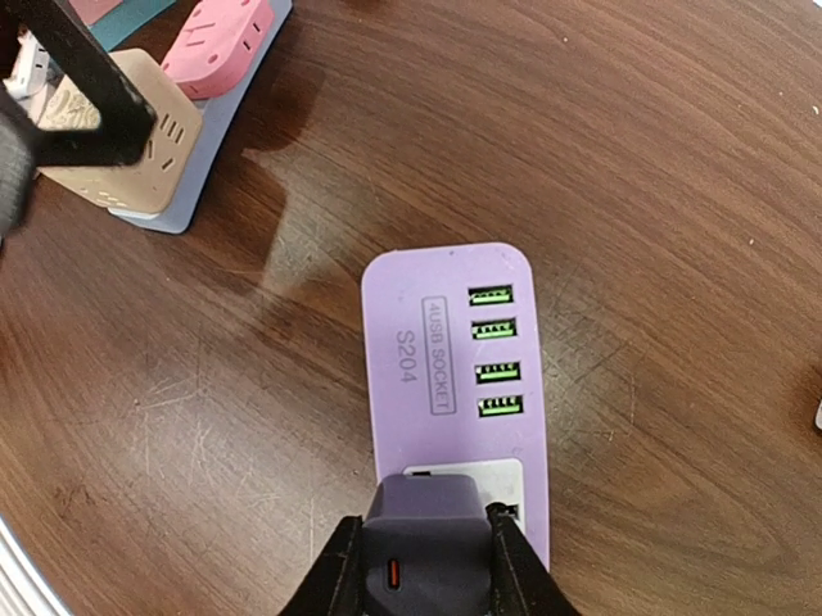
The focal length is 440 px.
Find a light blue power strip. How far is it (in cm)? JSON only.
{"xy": [118, 25], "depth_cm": 23.9}
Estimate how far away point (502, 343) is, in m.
0.117
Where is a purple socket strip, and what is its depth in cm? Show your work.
Pixel: (424, 349)
Edge pixels: (372, 416), (542, 403)
Size in the image = √((542 − 372)² + (416 − 403)²) = 170 px
Actual size ≈ 4.7 cm
Distance from the camera = focal length × actual size ÷ size in the image = 440 × 4.7 ÷ 170 = 12.2 cm
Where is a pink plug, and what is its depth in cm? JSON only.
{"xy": [212, 51], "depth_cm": 17.1}
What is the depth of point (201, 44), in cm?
17.7
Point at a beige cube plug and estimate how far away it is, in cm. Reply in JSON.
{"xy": [144, 186], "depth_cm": 15.7}
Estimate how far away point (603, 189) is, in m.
0.187
